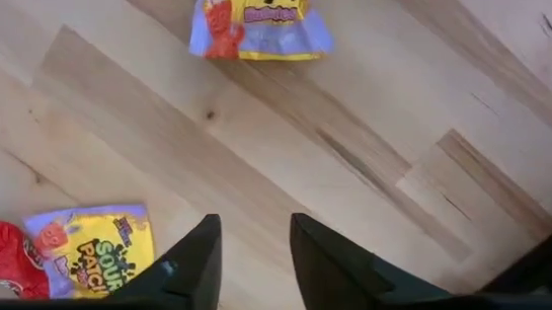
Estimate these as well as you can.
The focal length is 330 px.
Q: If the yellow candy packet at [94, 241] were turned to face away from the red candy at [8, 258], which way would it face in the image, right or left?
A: Right.
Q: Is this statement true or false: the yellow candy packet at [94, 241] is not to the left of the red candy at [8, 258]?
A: True.
